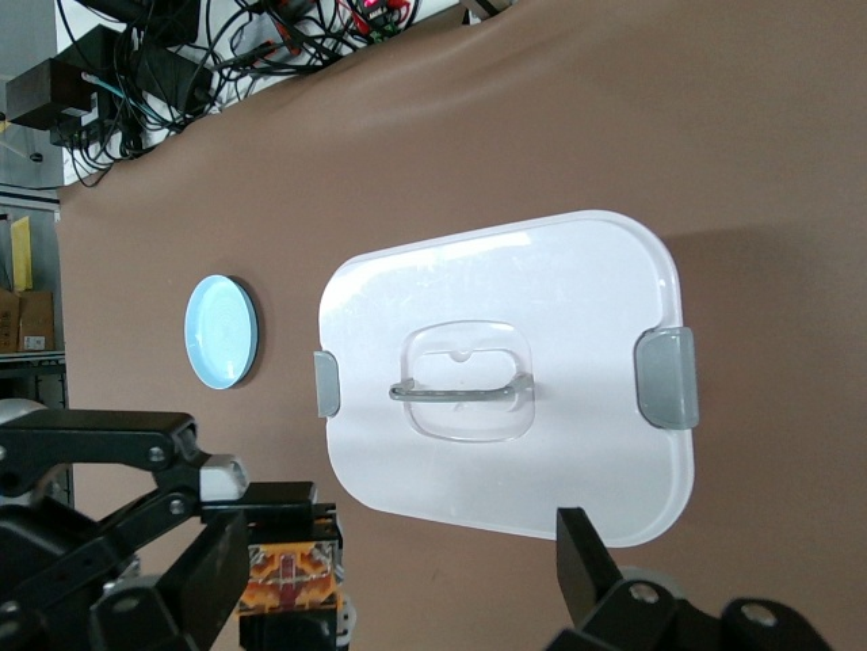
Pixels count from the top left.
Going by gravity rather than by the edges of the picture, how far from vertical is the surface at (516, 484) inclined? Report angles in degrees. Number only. 88
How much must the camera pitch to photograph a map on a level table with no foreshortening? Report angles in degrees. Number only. 35
